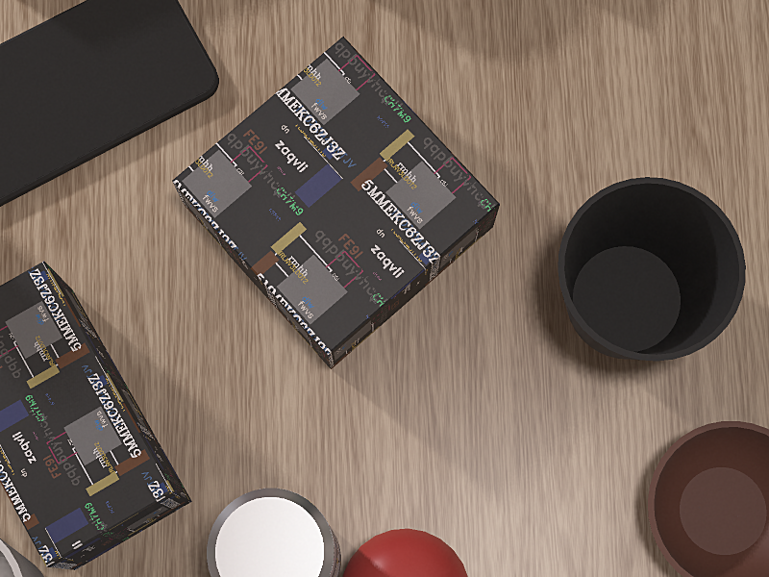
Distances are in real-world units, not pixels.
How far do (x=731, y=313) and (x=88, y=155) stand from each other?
0.34m

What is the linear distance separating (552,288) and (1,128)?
0.30m

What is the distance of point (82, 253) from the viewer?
81.4 cm

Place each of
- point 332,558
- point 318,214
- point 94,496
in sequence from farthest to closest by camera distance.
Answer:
point 318,214
point 94,496
point 332,558

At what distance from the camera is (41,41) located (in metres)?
0.83

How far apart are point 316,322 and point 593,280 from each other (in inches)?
5.90

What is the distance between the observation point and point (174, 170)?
32.41 inches

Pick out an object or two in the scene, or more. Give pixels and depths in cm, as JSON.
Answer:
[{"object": "box", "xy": [72, 430], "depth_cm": 72.4}]

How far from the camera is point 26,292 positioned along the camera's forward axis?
73.7 cm

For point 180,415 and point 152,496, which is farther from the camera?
point 180,415

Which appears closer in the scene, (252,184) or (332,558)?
(332,558)

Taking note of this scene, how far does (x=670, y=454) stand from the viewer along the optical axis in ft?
2.51

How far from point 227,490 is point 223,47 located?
0.23 meters

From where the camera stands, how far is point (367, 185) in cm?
77.1

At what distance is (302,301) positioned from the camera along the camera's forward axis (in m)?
0.76

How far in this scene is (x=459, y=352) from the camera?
80.5 centimetres

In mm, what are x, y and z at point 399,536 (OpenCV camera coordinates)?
(7, 117, 744)

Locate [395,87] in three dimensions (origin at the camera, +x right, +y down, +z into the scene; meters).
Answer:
(0.006, -0.106, 0.833)
